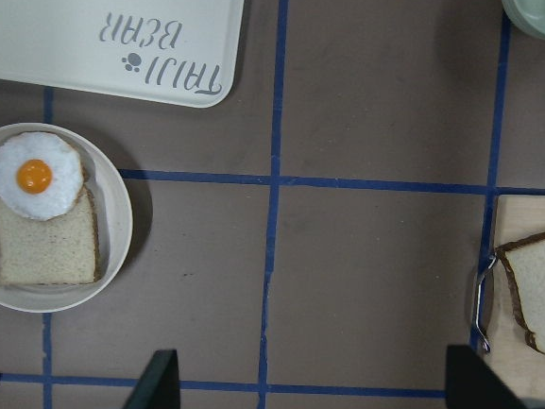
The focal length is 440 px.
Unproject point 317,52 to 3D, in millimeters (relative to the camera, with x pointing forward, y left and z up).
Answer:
(461, -48, 160)

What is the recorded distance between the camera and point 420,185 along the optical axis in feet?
1.568

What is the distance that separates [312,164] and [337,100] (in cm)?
7.3

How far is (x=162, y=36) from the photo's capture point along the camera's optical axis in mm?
456

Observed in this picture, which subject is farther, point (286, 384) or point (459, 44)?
point (286, 384)

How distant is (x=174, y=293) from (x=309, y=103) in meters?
0.256

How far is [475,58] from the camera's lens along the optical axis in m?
0.462

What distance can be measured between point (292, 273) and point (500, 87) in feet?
0.987

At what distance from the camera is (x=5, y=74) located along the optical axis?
458 millimetres

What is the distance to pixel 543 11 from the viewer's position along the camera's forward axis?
0.445 m

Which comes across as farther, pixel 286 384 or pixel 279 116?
pixel 286 384

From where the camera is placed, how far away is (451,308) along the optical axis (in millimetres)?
494

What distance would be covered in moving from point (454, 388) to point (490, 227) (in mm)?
393

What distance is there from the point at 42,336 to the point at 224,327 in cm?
20.5

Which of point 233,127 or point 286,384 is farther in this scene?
point 286,384

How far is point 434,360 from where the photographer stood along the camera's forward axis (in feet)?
1.646

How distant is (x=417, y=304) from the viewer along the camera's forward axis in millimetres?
494

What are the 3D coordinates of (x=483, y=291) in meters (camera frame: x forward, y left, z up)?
(0.487, -0.234, -0.097)

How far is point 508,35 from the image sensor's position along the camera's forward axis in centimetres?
45.9

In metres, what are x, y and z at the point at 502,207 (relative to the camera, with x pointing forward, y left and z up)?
(0.471, -0.247, -0.003)

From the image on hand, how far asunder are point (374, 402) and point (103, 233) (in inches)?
14.18
